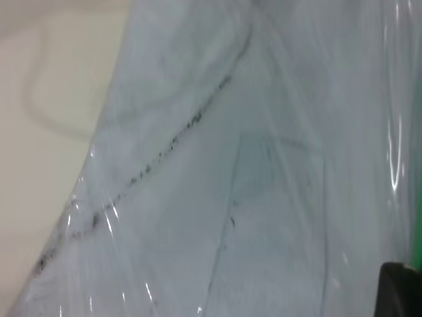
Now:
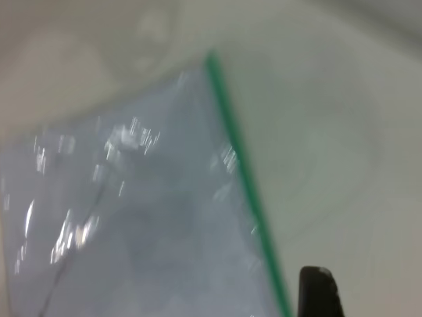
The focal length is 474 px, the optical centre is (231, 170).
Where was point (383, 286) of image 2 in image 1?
out of view
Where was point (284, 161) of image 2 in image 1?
out of view
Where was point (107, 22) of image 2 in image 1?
out of view
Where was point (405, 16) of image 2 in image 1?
out of view
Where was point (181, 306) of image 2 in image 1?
out of view
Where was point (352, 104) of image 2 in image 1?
out of view
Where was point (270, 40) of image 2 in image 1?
out of view
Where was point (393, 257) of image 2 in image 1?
out of view
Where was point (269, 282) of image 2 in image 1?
out of view
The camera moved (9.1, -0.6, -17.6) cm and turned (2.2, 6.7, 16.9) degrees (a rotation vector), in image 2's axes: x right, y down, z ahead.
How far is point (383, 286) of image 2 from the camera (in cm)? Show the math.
Same point in image 1: out of view, so can't triangulate
Depth by eye ≈ 40.7 cm
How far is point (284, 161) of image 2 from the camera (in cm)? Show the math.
Same point in image 1: out of view, so can't triangulate
Depth by eye ≈ 45.2 cm
